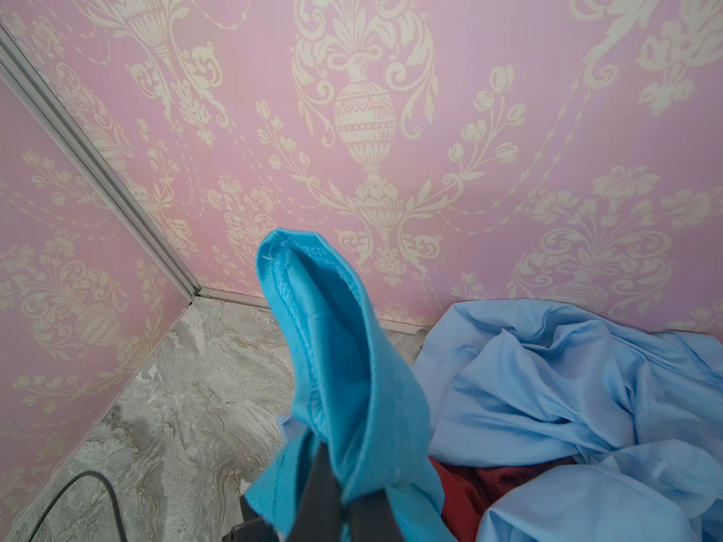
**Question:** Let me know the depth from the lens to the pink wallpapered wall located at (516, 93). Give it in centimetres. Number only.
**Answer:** 31.3

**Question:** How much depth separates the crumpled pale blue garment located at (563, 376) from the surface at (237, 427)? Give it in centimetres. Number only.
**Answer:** 15.5

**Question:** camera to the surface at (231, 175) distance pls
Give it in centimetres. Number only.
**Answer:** 51.4

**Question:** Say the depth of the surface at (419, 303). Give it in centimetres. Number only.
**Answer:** 59.2

